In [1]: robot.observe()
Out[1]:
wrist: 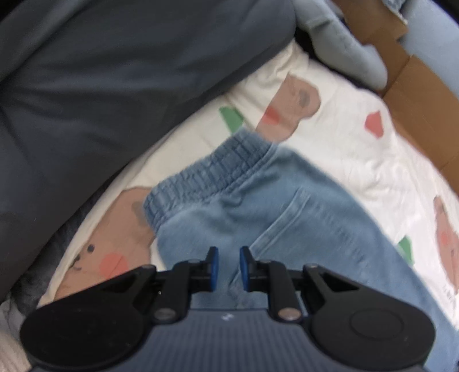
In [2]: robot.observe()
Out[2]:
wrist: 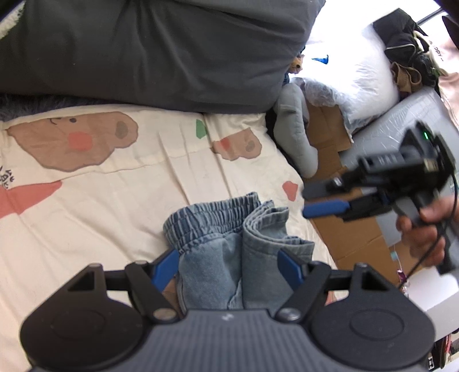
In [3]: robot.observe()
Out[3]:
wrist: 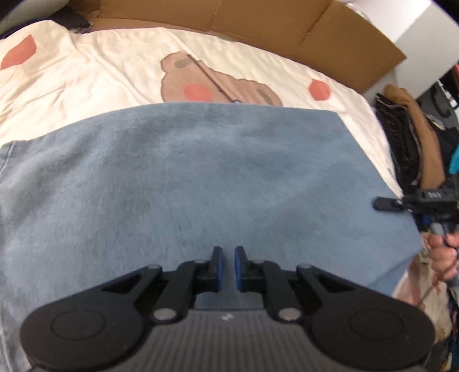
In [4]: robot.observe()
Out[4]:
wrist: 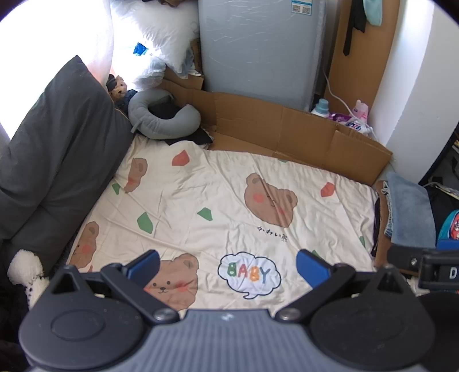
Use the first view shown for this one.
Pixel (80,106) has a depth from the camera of 6.1 inches.
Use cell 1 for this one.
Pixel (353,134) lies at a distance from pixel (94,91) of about 14.7 inches.
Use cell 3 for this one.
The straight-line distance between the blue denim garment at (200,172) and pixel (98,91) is 6.7 inches.
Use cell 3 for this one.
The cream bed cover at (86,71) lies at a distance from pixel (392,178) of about 22.2 inches.
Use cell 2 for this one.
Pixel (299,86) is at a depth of 22.8 inches.
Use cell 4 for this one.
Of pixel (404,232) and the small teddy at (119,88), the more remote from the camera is the small teddy at (119,88).
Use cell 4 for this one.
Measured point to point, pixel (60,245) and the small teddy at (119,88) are 25.4 inches apart.
